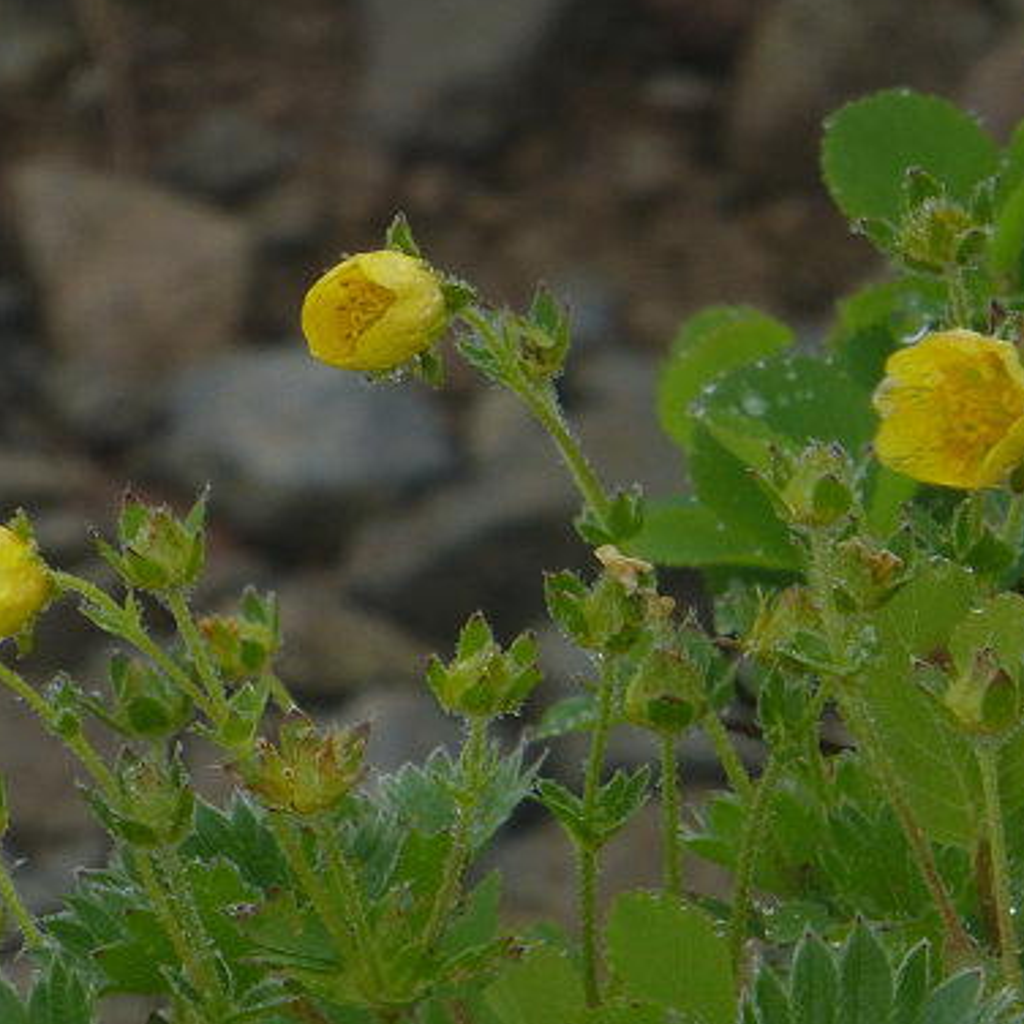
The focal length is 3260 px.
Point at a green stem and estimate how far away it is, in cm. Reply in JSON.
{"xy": [872, 736], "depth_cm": 37.5}
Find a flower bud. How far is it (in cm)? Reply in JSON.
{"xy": [374, 311], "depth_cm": 40.0}
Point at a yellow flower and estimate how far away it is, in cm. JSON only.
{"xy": [957, 409], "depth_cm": 36.5}
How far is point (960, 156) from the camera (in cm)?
47.7
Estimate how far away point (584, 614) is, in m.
0.385
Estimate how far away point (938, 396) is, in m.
0.366
